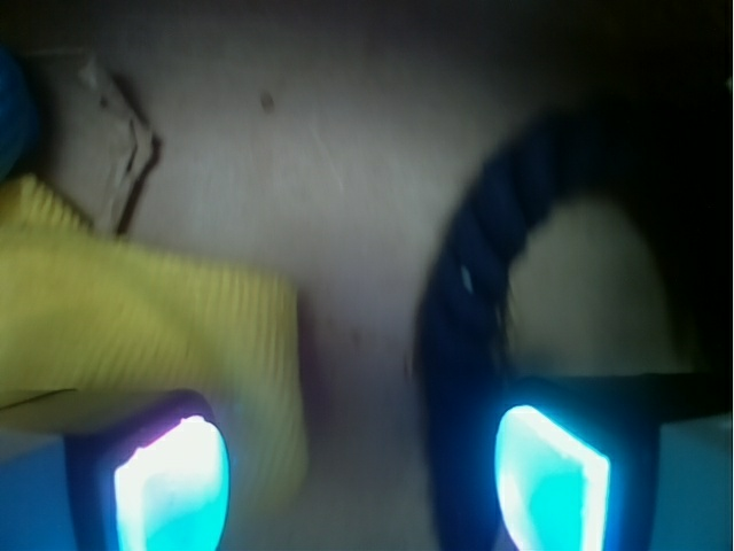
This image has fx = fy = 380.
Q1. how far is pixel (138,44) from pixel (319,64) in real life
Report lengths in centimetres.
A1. 6.7

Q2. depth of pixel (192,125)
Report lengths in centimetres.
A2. 13.2

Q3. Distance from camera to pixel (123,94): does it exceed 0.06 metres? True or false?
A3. true

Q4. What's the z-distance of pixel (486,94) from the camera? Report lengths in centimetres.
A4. 13.0

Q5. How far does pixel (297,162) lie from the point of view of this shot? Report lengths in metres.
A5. 0.133

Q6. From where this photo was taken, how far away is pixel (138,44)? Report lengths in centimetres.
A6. 12.9

